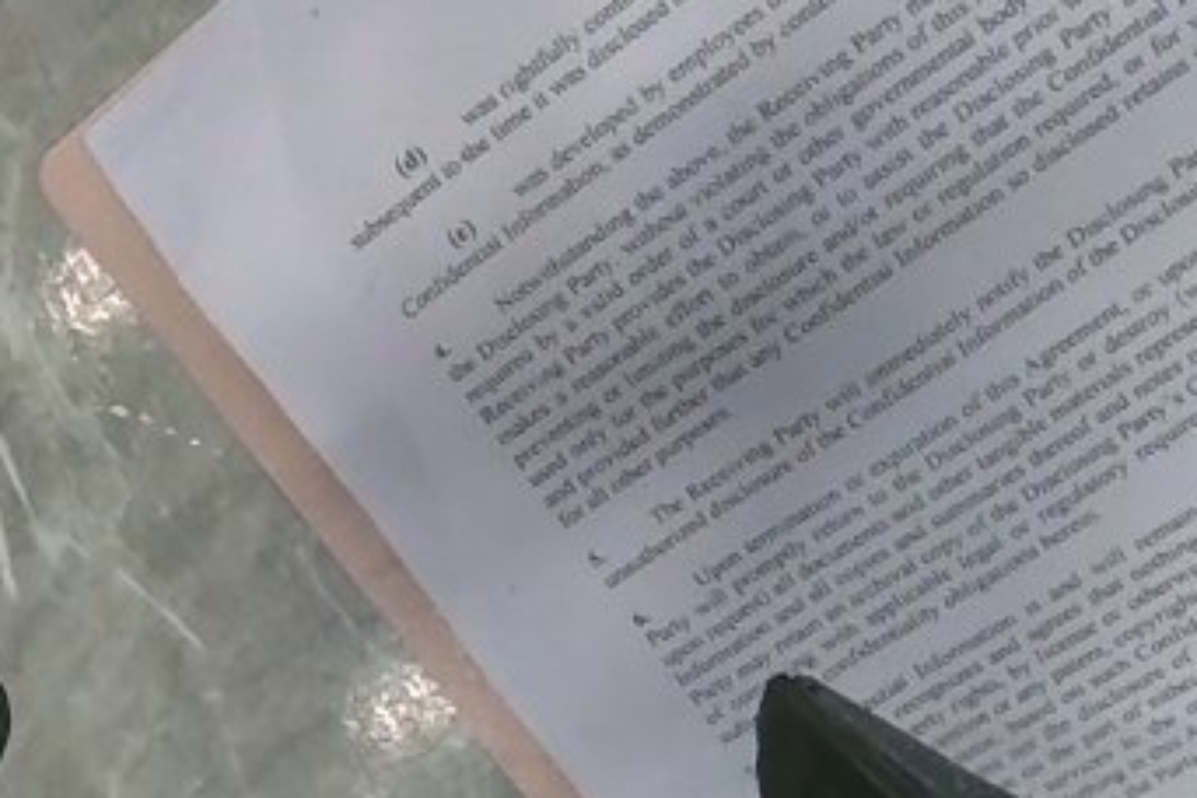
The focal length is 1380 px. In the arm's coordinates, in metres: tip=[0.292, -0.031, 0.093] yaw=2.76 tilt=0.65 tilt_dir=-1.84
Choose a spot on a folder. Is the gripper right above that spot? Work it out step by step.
Folder: at (365, 561)
Spot straight below the gripper: (439, 530)
Error right in the image ~ -0.013 m
Error up in the image ~ -0.006 m
Image right, in the arm's axes = (cos(yaw), sin(yaw)) = (cos(2.76), sin(2.76)) = (-0.928, 0.372)
Image up, in the arm's axes = (-sin(yaw), cos(yaw)) = (-0.372, -0.928)
Move = error right * image right + error up * image up = -0.013 * (-0.928, 0.372) + (-0.006) * (-0.372, -0.928) = (0.014, 0.001) m
Goal = tip + move = (0.292, -0.031) + (0.014, 0.001) = (0.306, -0.030) m
Distance to move = sqrt(0.014**2 + 0.001**2) = 0.014 m
Lined up (within 0.02 m)? 0.014 < 0.02, so yes
